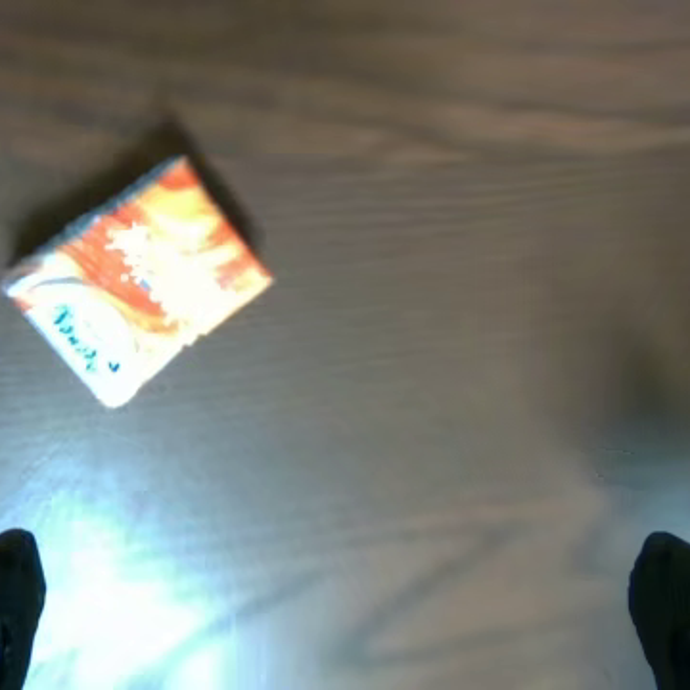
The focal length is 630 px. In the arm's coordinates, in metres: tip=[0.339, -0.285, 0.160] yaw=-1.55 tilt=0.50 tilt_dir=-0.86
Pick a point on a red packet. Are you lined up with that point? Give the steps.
Red packet: at (146, 275)
Going straight down, the gripper lands at: (167, 372)
Error right in the picture ≈ -0.010 m
Error up in the picture ≈ 0.039 m
Picture right, in the arm's axes = (cos(yaw), sin(yaw)) = (cos(-1.55), sin(-1.55)) = (0.021, -1.000)
Picture up, in the arm's axes = (-sin(yaw), cos(yaw)) = (1.000, 0.021)
Move = error right × picture right + error up × picture up = -0.010 × (0.021, -1.000) + 0.039 × (1.000, 0.021) = (0.039, 0.011) m
Goal = tip + move = (0.339, -0.285) + (0.039, 0.011) = (0.378, -0.274) m
Length of the move = √(0.039² + 0.011²) = 0.041 m
Lined up (within 0.02 m)? 0.041 ≥ 0.02, so no
